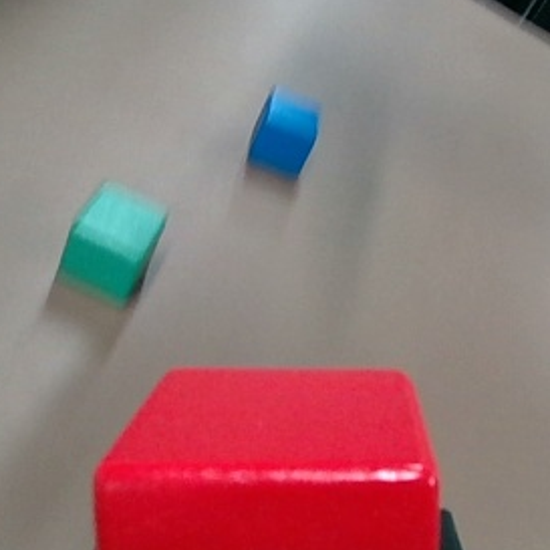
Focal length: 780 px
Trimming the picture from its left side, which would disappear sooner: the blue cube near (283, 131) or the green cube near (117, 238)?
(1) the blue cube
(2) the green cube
2
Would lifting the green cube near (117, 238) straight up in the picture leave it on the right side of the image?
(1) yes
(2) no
2
